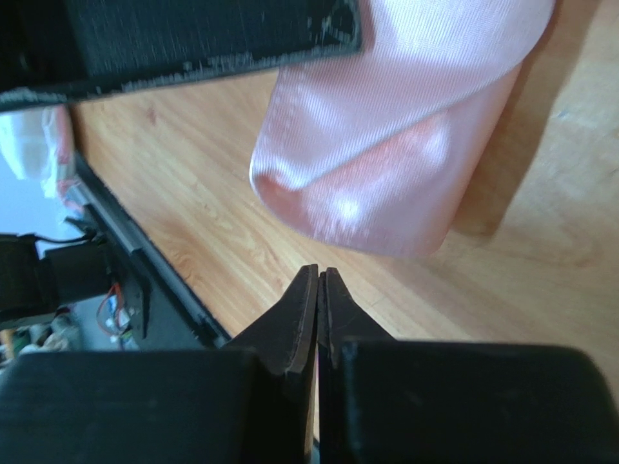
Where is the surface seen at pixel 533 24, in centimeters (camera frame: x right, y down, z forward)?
(5.8, -5.4, 10.5)

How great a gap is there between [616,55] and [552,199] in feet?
0.126

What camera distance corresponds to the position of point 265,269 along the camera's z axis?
0.787 ft

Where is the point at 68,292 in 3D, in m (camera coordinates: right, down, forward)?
(-0.248, 0.063, 0.430)

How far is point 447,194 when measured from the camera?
12.3 cm

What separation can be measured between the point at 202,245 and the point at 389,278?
6.79 inches

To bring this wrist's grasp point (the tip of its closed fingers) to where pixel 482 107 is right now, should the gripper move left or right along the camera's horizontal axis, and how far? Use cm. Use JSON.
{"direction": "right", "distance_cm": 4.5}

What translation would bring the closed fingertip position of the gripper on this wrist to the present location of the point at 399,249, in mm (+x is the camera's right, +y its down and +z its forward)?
(26, -11, -19)

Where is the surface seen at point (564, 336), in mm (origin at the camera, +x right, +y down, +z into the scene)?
(75, 31, 120)

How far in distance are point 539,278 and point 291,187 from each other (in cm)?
8.1

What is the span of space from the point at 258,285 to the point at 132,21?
177 mm

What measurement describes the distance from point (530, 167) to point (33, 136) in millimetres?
524

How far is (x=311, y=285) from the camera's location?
12.6cm

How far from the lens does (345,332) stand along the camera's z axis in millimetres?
89

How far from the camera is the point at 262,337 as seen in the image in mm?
87

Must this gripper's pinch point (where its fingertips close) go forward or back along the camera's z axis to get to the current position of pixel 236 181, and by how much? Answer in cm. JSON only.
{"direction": "forward", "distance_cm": 9.8}

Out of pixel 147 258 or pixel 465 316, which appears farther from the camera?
pixel 147 258

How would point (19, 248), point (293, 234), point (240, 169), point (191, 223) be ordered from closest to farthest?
point (293, 234) → point (240, 169) → point (191, 223) → point (19, 248)

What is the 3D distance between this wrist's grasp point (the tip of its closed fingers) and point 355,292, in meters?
0.042

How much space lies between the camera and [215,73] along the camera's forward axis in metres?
0.095

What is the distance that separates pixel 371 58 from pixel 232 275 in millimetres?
189

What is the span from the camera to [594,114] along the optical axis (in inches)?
4.08

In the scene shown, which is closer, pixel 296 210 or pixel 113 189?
pixel 296 210

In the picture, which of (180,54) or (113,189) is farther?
(113,189)

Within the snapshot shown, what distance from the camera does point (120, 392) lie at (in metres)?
0.032

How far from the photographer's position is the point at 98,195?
0.521 metres

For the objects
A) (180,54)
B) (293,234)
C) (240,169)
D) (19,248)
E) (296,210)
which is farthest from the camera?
(19,248)
